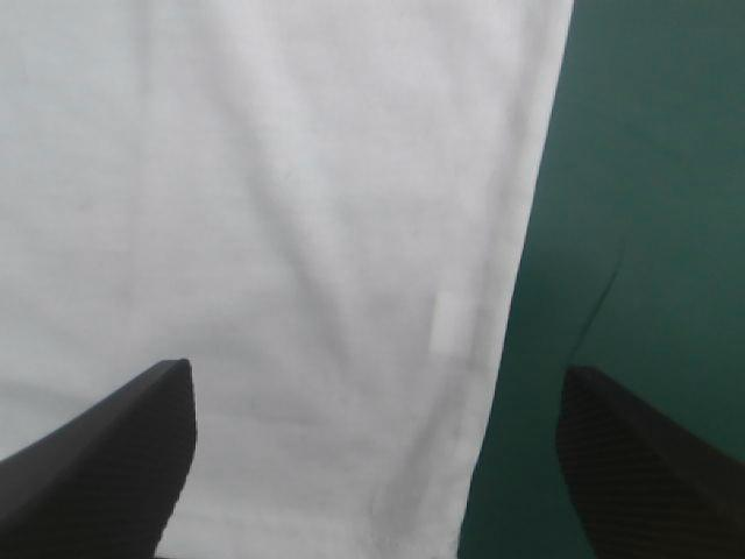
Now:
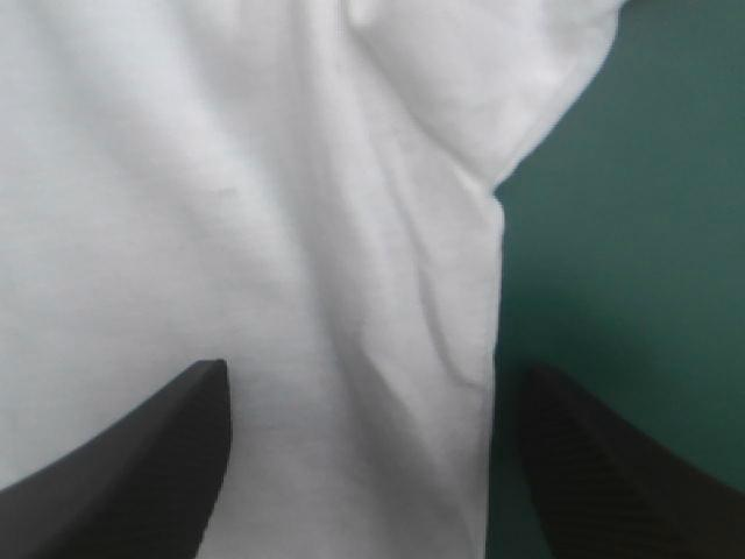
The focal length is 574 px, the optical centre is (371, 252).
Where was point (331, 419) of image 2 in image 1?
out of view
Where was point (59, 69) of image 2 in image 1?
out of view
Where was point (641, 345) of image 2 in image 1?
out of view
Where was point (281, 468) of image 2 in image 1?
out of view
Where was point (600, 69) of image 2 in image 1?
out of view
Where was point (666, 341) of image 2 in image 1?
out of view
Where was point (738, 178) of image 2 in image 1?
out of view
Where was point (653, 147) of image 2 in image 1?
out of view
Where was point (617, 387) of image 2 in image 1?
out of view
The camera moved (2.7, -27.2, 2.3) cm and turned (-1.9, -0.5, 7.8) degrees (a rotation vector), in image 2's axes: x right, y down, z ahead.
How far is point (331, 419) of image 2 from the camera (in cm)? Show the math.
In image 1: out of view, so can't triangulate
Depth ~ 13.1 cm
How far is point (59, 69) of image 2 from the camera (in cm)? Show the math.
In image 1: out of view, so can't triangulate
Depth ~ 12.0 cm
